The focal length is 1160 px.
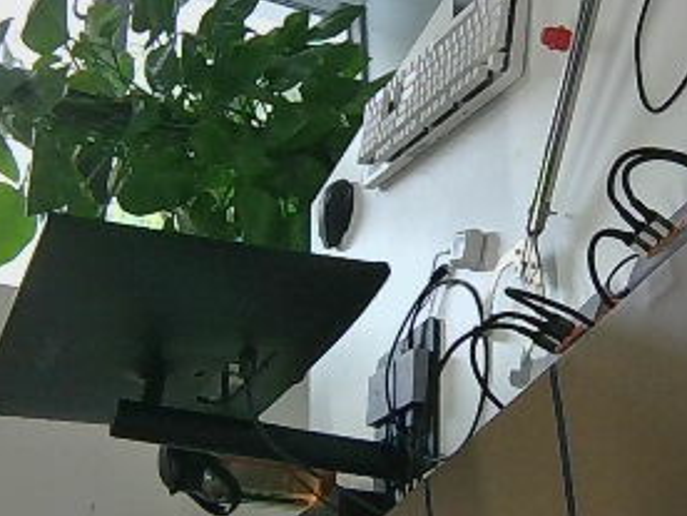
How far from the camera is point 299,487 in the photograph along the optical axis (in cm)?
149.1

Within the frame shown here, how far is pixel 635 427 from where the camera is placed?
779mm

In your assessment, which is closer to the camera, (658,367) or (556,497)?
(658,367)

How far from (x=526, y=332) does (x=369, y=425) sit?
0.41 metres

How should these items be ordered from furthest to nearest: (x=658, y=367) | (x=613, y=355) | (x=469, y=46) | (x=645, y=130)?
(x=469, y=46) → (x=645, y=130) → (x=613, y=355) → (x=658, y=367)

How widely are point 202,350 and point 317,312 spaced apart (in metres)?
0.14

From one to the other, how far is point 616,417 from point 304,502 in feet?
2.51

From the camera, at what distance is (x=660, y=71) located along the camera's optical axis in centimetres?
96.8

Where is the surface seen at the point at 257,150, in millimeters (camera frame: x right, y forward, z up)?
(-220, 3049, 278)

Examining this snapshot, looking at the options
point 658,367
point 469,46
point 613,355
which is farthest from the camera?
point 469,46

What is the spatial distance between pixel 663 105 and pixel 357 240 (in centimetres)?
74.1

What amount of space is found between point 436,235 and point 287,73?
71.34 inches

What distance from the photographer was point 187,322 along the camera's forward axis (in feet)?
3.86

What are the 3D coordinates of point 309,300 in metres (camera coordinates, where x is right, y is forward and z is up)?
(-0.032, 1.147, -0.042)

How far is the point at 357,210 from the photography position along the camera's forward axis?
1.67 m

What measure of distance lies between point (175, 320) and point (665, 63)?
53.5 centimetres

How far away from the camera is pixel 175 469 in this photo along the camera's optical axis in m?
1.48

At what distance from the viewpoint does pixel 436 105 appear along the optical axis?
1.37 meters

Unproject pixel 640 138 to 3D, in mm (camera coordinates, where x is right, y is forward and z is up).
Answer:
(256, 979, 103)

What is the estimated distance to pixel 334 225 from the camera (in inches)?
67.60

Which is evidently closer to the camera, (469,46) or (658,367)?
(658,367)

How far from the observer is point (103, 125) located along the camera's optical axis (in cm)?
311.5

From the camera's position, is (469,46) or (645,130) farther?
(469,46)
